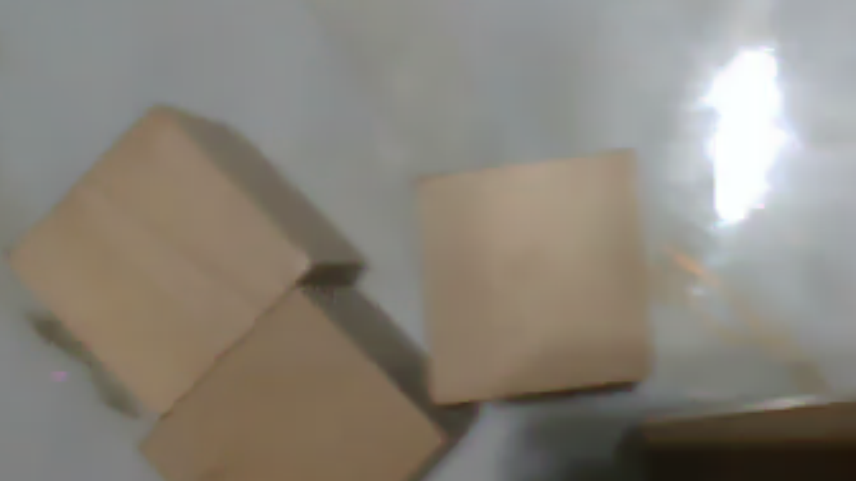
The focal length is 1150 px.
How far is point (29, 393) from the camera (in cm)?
30.2
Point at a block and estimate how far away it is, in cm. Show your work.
Pixel: (182, 235)
Edge pixels: (92, 352), (274, 170)
Span in pixels = sqrt((274 - 92)^2 + (352 - 170)^2) = 257 px
Real span ≈ 6.0 cm
Depth = focal length * real span / span in pixels = 1150 * 6.0 / 257 = 26.8 cm
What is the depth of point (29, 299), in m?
0.301
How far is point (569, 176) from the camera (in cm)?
24.5
